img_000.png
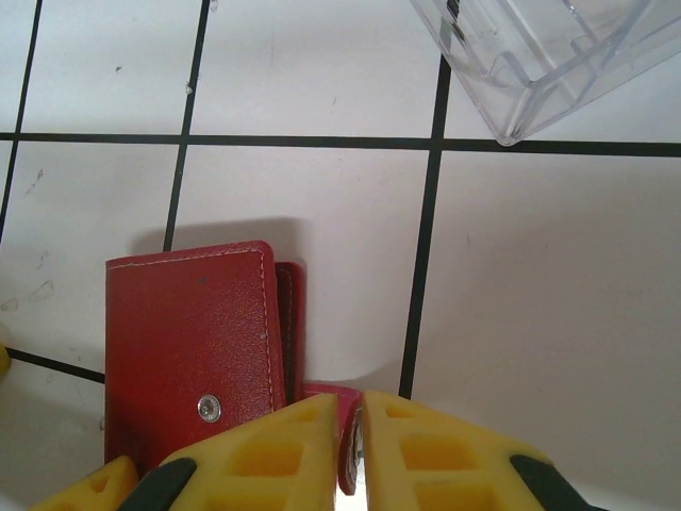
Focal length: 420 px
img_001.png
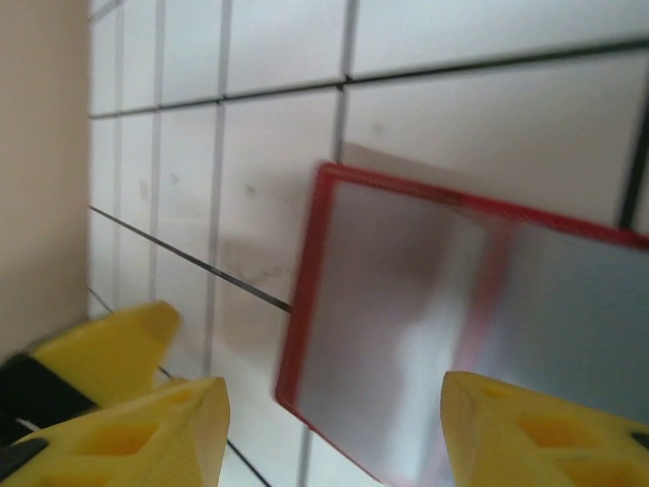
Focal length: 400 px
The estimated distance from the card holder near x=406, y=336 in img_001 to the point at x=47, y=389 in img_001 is 16 cm.
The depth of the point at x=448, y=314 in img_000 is 13 cm.
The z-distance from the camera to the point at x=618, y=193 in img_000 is 12 cm.
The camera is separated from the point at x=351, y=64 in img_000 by 15 cm.
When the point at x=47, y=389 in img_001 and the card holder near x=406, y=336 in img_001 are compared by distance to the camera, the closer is the card holder near x=406, y=336 in img_001.
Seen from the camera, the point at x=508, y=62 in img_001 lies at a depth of 11 cm.
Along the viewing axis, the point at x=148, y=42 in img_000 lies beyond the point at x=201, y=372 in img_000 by 4 cm.
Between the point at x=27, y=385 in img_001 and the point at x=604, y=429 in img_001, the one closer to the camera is the point at x=604, y=429 in img_001.
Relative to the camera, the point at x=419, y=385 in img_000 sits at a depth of 13 cm.
